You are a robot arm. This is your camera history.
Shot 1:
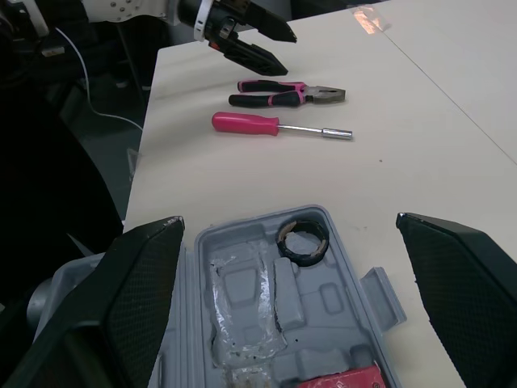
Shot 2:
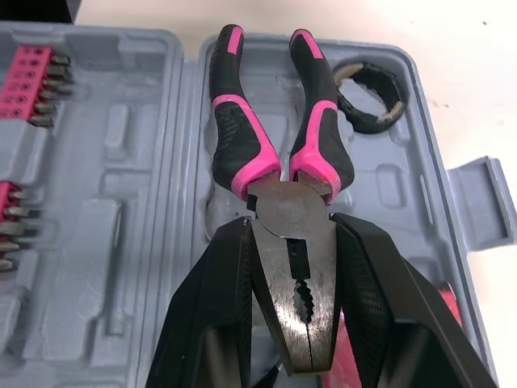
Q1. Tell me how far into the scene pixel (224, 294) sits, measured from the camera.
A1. about 6.2 centimetres

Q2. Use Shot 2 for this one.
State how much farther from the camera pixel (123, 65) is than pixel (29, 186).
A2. about 3.1 centimetres

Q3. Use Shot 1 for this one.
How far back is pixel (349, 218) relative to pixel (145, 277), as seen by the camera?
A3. about 22.8 centimetres

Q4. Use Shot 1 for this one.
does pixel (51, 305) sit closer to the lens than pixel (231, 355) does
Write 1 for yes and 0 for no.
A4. 0

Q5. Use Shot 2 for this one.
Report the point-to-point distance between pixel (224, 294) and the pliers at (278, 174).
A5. about 5.2 centimetres

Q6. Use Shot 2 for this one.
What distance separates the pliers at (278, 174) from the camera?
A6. about 10.5 centimetres

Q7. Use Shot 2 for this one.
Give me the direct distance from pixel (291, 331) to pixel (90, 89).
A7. about 16.3 centimetres

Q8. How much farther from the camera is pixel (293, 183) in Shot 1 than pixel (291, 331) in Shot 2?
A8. 26.8 centimetres

